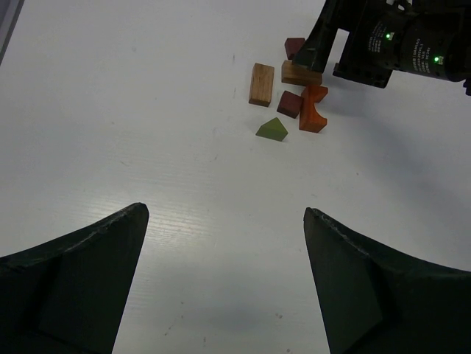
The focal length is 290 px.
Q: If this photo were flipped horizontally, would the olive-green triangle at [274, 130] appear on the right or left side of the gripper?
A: left
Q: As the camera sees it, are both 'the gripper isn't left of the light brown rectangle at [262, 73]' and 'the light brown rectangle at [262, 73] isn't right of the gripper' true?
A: no
